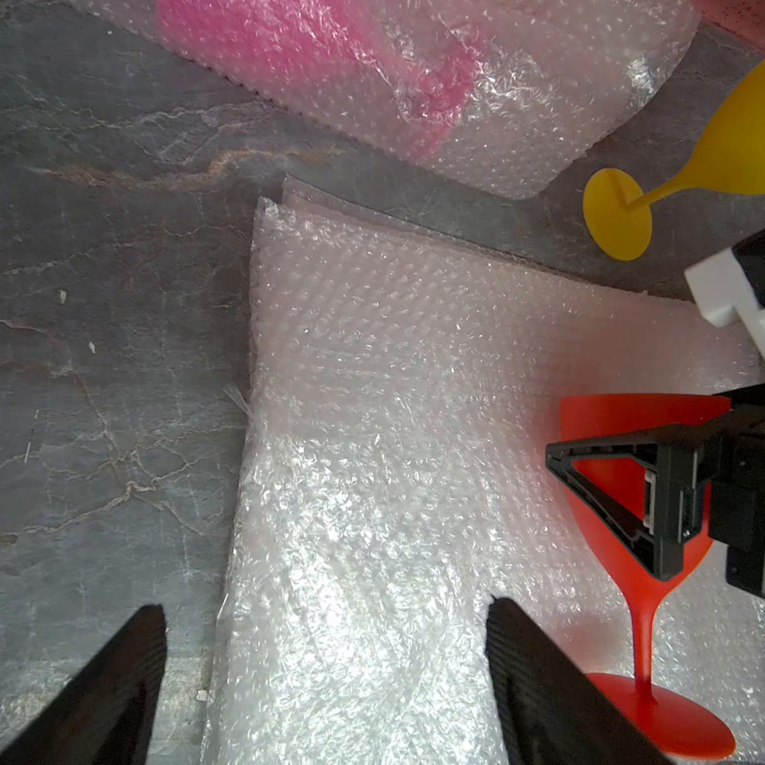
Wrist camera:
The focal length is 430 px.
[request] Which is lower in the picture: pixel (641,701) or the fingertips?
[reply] pixel (641,701)
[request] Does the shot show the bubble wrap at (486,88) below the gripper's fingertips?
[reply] no
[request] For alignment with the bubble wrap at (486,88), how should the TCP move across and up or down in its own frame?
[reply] 86 millimetres right, 114 millimetres up
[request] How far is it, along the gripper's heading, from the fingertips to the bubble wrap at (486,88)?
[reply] approx. 210 millimetres
